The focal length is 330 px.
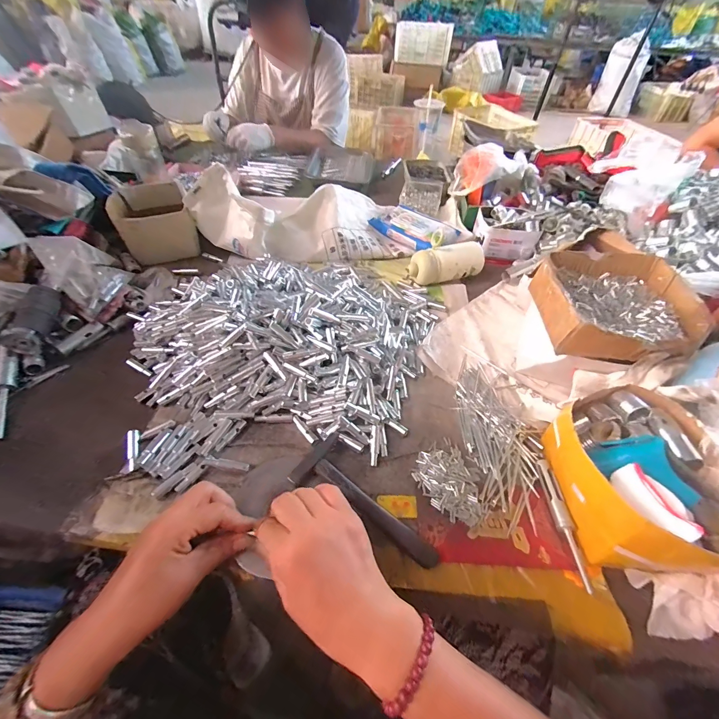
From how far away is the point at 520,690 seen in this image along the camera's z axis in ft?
1.26

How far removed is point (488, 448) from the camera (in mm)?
434

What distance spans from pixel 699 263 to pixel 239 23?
51.10 inches

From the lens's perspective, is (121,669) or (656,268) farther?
(656,268)

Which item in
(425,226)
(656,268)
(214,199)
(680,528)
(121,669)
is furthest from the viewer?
(425,226)

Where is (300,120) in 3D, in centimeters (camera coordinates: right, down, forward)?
(-21.3, -86.1, 120.7)

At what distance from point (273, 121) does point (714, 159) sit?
1527mm

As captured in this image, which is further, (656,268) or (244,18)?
(244,18)

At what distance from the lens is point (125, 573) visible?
27.6 cm

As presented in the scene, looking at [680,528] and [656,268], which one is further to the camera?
[656,268]

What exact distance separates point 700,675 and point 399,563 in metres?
0.70

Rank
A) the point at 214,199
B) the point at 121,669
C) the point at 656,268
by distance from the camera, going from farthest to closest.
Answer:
the point at 214,199
the point at 656,268
the point at 121,669

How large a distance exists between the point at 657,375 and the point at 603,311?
116 mm

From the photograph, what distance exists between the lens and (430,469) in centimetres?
41.1

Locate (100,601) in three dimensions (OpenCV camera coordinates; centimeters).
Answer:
(-21.1, 19.7, 27.2)

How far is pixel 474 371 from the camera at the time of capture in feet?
1.71

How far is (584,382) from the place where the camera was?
1.495ft

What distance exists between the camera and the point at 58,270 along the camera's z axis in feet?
1.85

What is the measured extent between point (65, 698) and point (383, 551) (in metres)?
0.26

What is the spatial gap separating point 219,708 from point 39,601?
0.37 m

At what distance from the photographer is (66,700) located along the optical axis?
241mm

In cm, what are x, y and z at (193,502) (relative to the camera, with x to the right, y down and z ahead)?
(-15.9, 13.7, 32.1)

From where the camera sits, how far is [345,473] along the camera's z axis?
0.41 m
